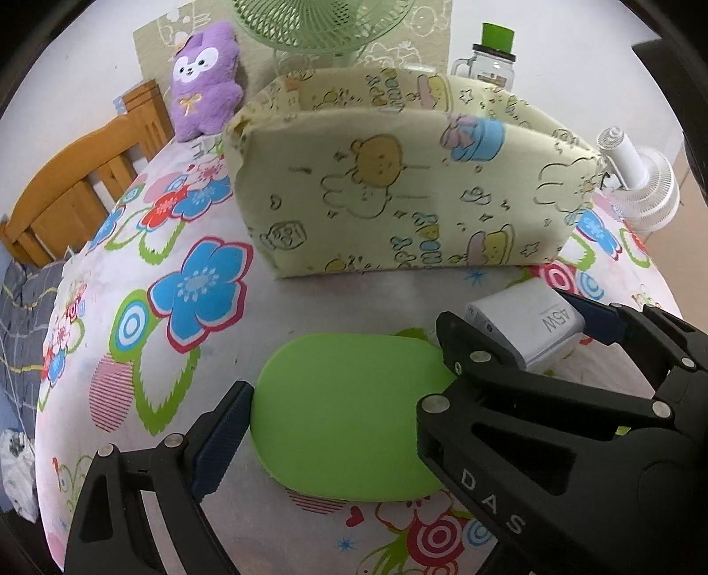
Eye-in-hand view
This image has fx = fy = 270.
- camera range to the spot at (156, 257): 7 inches
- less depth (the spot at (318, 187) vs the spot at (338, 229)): The spot at (318, 187)
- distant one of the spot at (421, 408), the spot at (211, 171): The spot at (211, 171)
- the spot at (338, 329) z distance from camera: 6 inches
